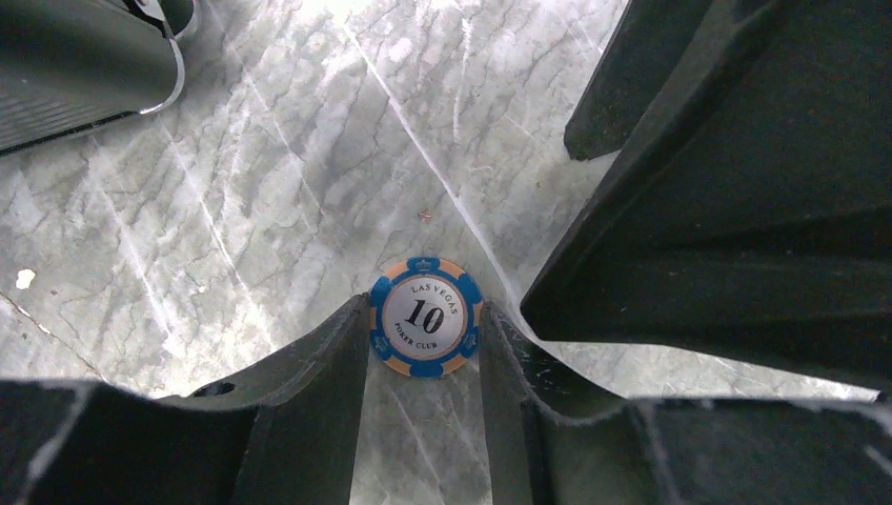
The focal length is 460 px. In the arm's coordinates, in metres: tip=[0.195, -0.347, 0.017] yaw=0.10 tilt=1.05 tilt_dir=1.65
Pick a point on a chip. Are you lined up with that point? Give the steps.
Chip: at (425, 299)
Going straight down, the gripper lands at: (426, 308)
Error right in the picture ≈ -0.001 m
Error up in the picture ≈ 0.003 m
Picture right, in the arm's axes = (cos(yaw), sin(yaw)) = (cos(0.10), sin(0.10)) = (0.995, 0.100)
Picture up, in the arm's axes = (-sin(yaw), cos(yaw)) = (-0.100, 0.995)
Move = error right × picture right + error up × picture up = -0.001 × (0.995, 0.100) + 0.003 × (-0.100, 0.995) = (-0.001, 0.003) m
Target = tip + move = (0.195, -0.347) + (-0.001, 0.003) = (0.194, -0.344) m
Length of the move = √((-0.001)² + 0.003²) = 0.003 m
Lined up (within 0.02 m)? 0.003 < 0.02, so yes
